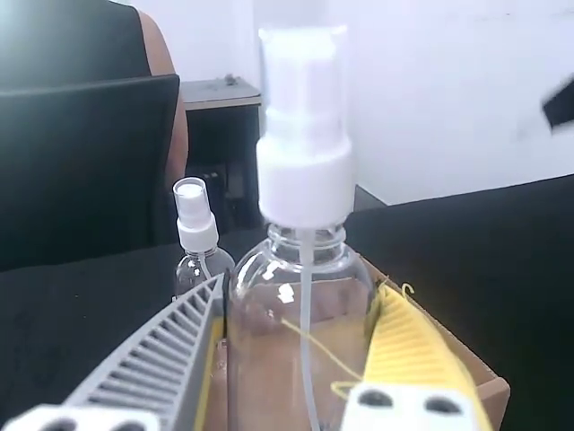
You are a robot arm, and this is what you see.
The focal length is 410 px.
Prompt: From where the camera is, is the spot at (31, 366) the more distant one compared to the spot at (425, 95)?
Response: No

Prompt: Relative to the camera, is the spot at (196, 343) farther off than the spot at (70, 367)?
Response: No

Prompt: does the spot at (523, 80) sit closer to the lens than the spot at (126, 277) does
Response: No

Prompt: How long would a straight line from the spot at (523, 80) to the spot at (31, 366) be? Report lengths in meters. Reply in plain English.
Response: About 0.915 meters.

